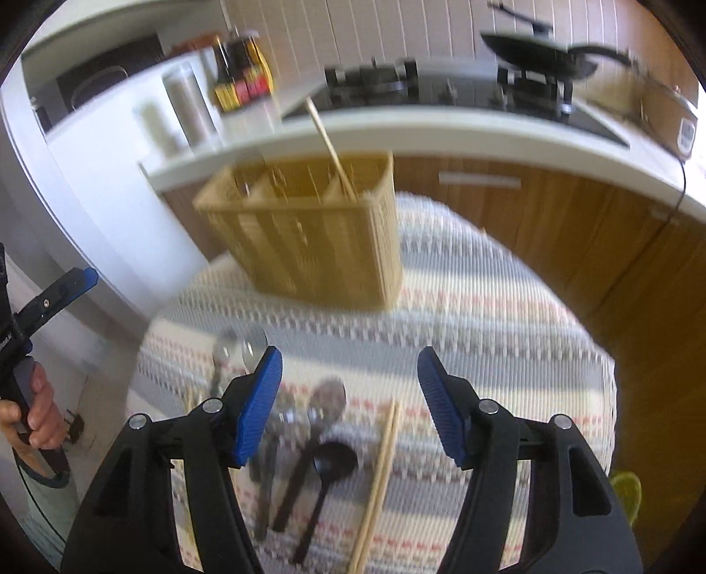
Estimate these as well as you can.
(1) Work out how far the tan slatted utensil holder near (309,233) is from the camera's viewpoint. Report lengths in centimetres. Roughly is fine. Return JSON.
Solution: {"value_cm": 21}
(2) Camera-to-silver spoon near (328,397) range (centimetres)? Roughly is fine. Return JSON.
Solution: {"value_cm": 24}
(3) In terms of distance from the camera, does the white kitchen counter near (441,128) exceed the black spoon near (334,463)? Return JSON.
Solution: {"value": true}
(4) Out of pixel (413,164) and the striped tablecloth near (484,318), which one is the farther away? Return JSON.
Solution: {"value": "pixel (413,164)"}
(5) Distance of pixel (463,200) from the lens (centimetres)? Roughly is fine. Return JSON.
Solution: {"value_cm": 43}
